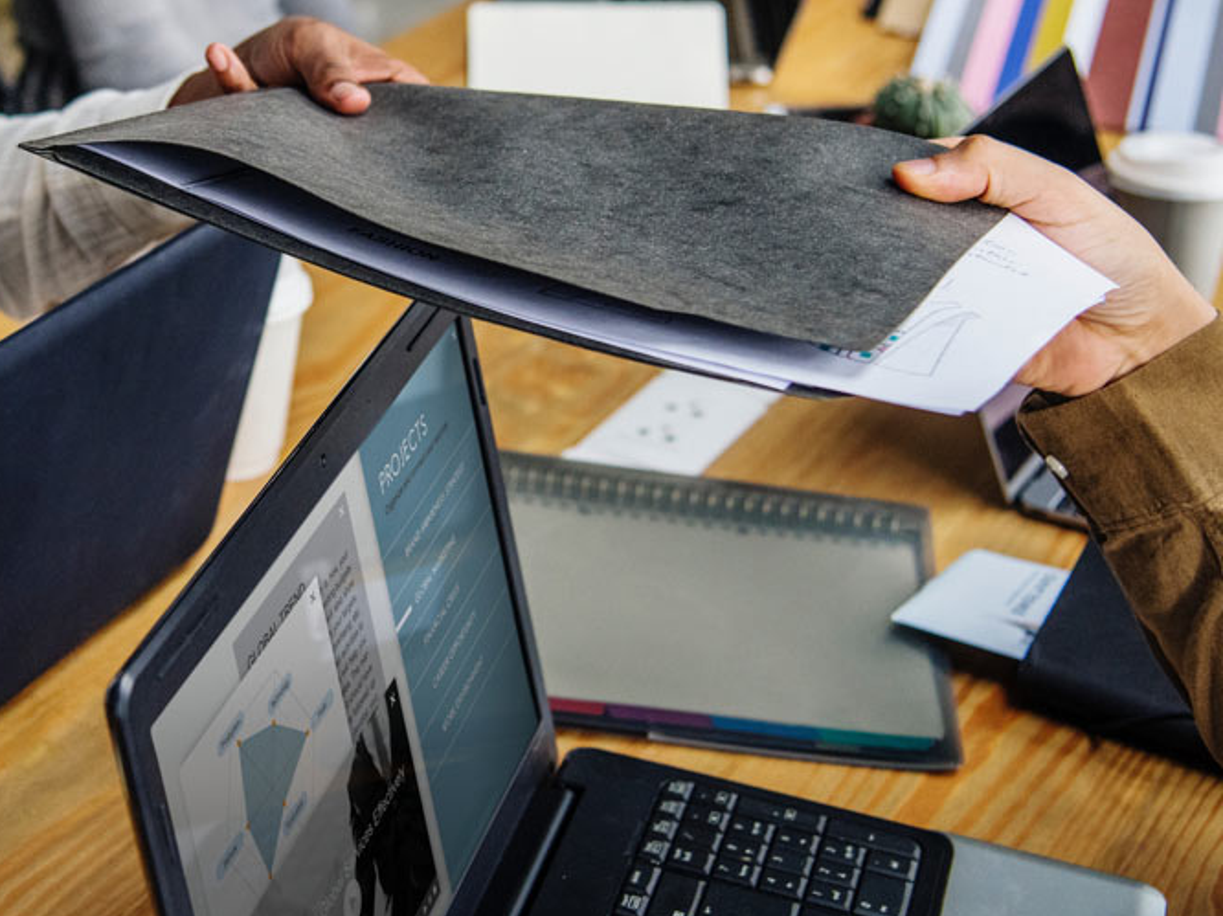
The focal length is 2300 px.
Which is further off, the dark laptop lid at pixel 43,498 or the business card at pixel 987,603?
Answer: The business card.
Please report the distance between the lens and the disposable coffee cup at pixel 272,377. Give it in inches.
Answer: 39.2 inches.
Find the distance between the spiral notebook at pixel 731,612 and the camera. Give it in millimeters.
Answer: 965 millimeters.
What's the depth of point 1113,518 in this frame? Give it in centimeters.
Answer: 85.0 centimeters.
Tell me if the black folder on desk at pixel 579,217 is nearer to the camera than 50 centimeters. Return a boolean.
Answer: False
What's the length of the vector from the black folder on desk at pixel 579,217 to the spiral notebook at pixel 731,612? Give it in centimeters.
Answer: 31.0 centimeters.
